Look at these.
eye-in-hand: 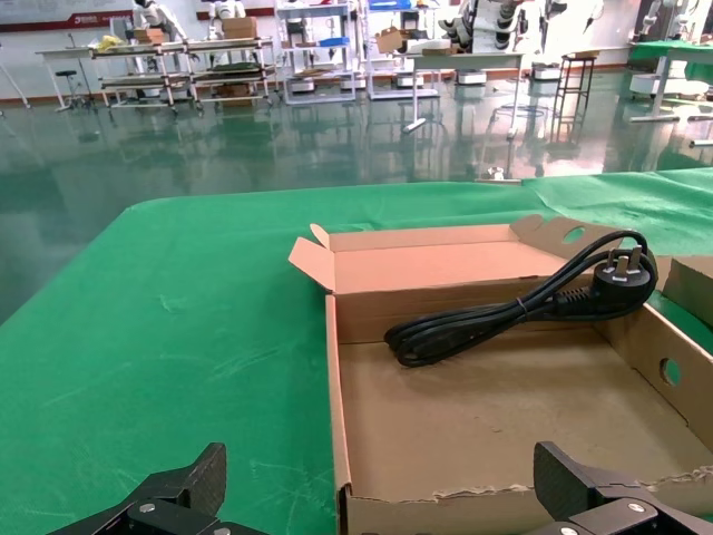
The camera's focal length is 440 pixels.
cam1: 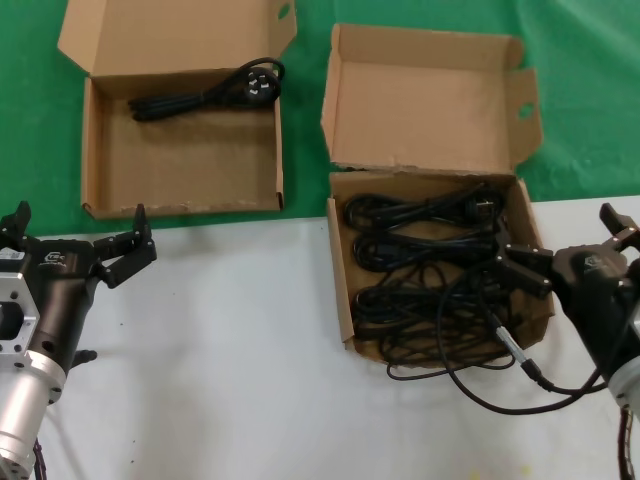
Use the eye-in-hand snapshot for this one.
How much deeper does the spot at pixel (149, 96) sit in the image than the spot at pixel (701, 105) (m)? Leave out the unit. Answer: 1.17
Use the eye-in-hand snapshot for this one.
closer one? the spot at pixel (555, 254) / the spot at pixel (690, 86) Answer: spot at pixel (555, 254)
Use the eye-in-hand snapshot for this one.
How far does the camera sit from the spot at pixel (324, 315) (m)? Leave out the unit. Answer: 0.45
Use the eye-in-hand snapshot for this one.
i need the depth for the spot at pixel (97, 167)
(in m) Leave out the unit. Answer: 3.50
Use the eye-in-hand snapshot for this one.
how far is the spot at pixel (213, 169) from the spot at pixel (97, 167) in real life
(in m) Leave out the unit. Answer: 1.07
